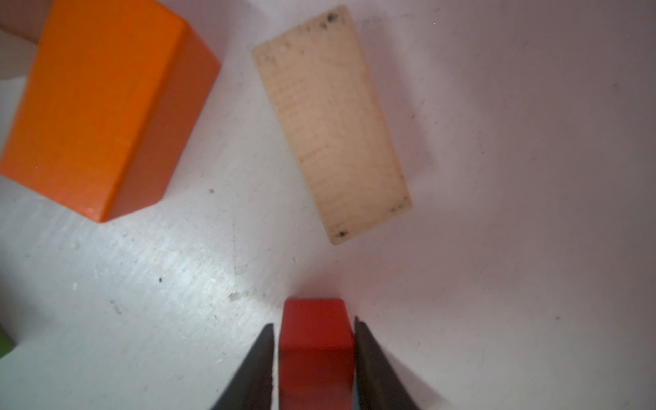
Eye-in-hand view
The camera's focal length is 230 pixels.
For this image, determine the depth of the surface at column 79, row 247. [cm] Roughly 9.7 centimeters.
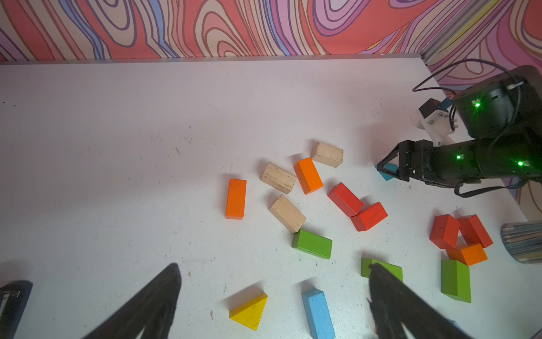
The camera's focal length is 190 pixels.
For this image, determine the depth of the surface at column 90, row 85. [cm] Roughly 36.2 centimeters.
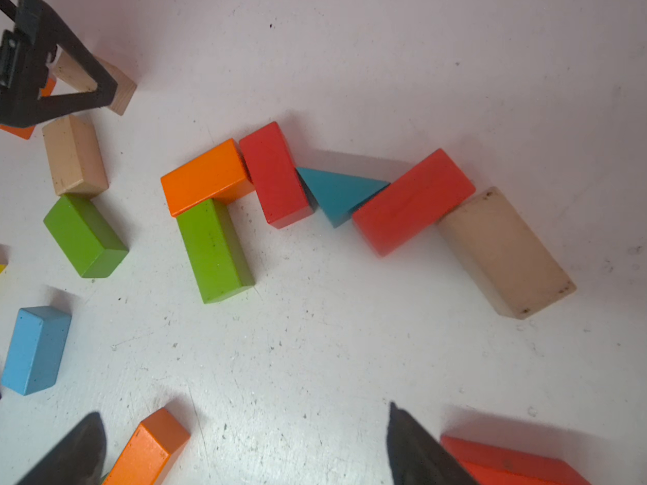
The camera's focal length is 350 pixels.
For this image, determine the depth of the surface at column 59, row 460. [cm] Roughly 6.3 centimeters.
